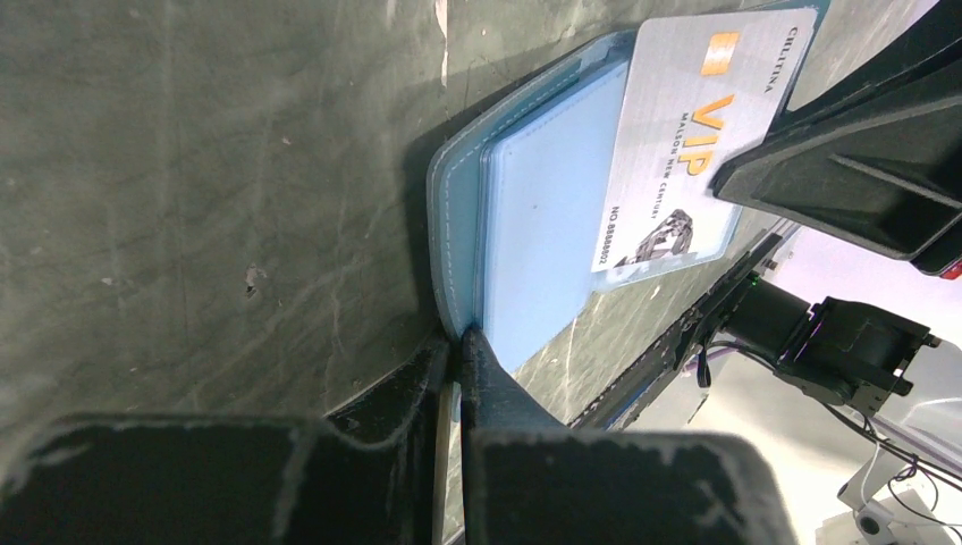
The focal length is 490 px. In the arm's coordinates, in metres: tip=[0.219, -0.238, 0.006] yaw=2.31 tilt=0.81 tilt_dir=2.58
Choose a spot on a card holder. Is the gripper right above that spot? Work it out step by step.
Card holder: at (455, 227)
Spot straight below the gripper: (449, 325)
Error right in the image ~ -0.006 m
Error up in the image ~ 0.045 m
Image right, in the arm's axes = (cos(yaw), sin(yaw)) = (cos(2.31), sin(2.31)) = (-0.674, 0.739)
Image up, in the arm's axes = (-sin(yaw), cos(yaw)) = (-0.739, -0.674)
Move = error right * image right + error up * image up = -0.006 * (-0.674, 0.739) + 0.045 * (-0.739, -0.674) = (-0.029, -0.035) m
Goal = tip + move = (0.219, -0.238) + (-0.029, -0.035) = (0.190, -0.273) m
Length of the move = sqrt((-0.029)**2 + (-0.035)**2) = 0.045 m
Lined up (within 0.02 m)? 0.045 >= 0.02, so no
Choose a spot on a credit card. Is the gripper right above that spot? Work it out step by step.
Credit card: at (682, 147)
Spot straight below the gripper: (449, 325)
Error right in the image ~ 0.077 m
Error up in the image ~ 0.043 m
Image right, in the arm's axes = (cos(yaw), sin(yaw)) = (cos(2.31), sin(2.31)) = (-0.674, 0.739)
Image up, in the arm's axes = (-sin(yaw), cos(yaw)) = (-0.739, -0.674)
Move = error right * image right + error up * image up = 0.077 * (-0.674, 0.739) + 0.043 * (-0.739, -0.674) = (-0.084, 0.028) m
Goal = tip + move = (0.219, -0.238) + (-0.084, 0.028) = (0.135, -0.210) m
Length of the move = sqrt((-0.084)**2 + 0.028**2) = 0.089 m
Lined up (within 0.02 m)? 0.089 >= 0.02, so no
